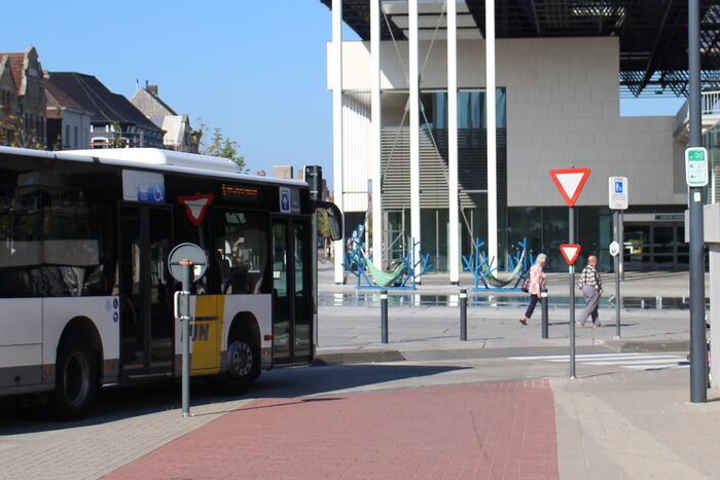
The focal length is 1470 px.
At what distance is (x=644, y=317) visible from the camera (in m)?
36.0

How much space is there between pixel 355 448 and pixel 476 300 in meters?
31.7

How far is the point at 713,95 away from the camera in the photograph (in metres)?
56.9

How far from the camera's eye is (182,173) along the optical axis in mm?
17816

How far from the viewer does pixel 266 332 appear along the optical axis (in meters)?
19.4

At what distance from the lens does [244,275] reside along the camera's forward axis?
19.0m

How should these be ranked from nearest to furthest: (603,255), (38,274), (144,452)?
1. (144,452)
2. (38,274)
3. (603,255)

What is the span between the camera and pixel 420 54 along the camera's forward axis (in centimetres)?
5841

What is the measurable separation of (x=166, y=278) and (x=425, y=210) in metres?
44.9

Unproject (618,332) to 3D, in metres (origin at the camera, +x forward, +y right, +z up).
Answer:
(28.07, 4.98, -1.78)

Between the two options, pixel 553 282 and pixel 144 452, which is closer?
pixel 144 452

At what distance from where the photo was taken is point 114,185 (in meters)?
16.4

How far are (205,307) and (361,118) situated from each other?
42.5 m

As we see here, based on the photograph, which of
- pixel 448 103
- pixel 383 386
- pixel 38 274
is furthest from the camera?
pixel 448 103

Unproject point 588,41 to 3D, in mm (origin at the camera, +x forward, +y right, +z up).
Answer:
(61806, 9728, 8437)

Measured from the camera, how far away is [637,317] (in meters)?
36.1

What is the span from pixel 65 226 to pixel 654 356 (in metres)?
12.8

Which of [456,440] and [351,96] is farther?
[351,96]

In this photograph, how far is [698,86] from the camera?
1559 centimetres

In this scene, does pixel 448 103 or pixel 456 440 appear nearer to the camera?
pixel 456 440

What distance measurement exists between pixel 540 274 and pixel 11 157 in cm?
1842

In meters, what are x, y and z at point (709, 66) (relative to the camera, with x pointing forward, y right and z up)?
(77.53, 18.66, 9.29)

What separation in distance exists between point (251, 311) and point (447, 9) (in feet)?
106
